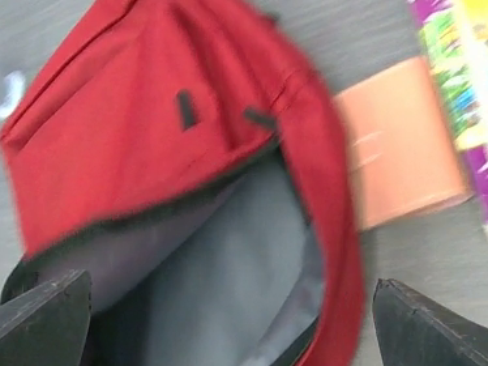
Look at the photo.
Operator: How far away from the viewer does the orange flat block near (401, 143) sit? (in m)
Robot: 0.336 m.
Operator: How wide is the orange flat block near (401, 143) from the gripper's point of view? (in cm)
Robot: 6.3 cm.
